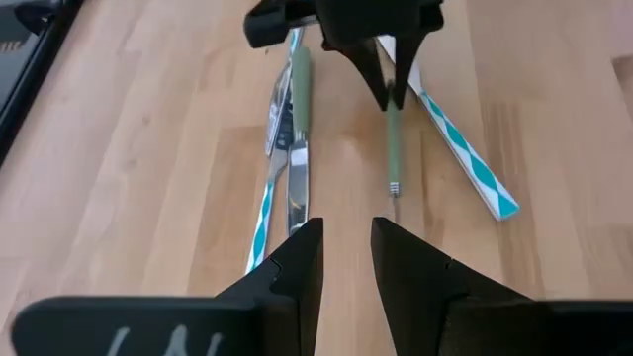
[INFO] point (496, 18) z-depth: 286 mm
[INFO] point (130, 164) distance from viewpoint: 335 mm
[INFO] more remote of point (120, 244) and point (478, 298): point (120, 244)
[INFO] point (240, 263) observed depth: 257 mm
[INFO] dist point (478, 298) to point (406, 28): 166 mm
[INFO] 3D dist point (240, 263) to point (130, 164): 178 mm
